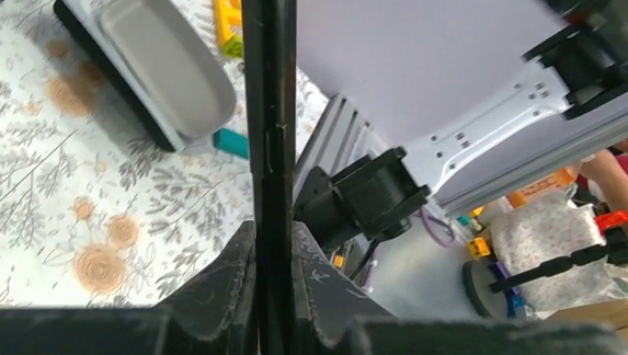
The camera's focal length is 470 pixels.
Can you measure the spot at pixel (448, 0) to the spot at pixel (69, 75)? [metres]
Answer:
0.523
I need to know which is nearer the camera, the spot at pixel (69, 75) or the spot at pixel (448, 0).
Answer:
spot at pixel (69, 75)
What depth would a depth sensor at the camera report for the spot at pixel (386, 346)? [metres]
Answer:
0.036
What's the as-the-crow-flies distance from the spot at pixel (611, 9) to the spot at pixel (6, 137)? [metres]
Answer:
0.408
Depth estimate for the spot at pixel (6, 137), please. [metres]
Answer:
0.365
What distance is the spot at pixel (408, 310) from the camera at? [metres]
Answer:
0.651
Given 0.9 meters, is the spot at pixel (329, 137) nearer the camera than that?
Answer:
yes
